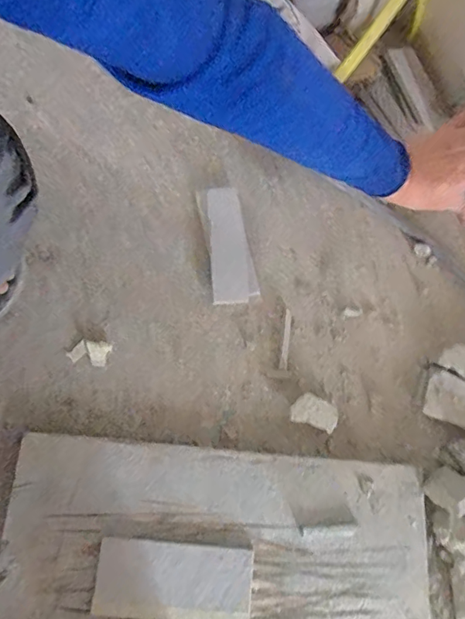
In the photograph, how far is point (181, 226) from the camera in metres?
0.585

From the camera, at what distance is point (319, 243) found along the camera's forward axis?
1.913ft

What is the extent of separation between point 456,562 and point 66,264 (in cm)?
54.1

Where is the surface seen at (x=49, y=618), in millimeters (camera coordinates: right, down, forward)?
(-174, 294, 449)

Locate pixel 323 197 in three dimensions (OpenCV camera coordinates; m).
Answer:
(0.119, -0.147, 0.599)

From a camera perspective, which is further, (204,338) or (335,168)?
(204,338)

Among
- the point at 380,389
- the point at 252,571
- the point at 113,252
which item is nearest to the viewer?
the point at 252,571

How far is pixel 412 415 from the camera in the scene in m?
0.517

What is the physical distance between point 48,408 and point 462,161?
52.7 centimetres

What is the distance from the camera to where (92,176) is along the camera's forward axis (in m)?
0.606

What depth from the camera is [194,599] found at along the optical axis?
44.2cm

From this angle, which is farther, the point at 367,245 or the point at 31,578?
the point at 367,245

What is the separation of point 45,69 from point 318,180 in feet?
1.299

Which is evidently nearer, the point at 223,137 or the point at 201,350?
the point at 201,350

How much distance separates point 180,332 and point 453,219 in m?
0.364

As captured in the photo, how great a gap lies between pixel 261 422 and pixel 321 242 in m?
0.236

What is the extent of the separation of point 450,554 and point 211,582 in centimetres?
24.3

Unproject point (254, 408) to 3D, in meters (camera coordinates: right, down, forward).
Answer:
(0.025, 0.111, 0.522)

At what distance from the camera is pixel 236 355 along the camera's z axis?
541mm

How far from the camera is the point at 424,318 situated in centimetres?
55.1

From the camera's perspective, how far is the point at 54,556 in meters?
0.461

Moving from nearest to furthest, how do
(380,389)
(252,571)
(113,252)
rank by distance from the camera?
(252,571) → (380,389) → (113,252)

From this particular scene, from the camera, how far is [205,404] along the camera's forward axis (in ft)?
1.716
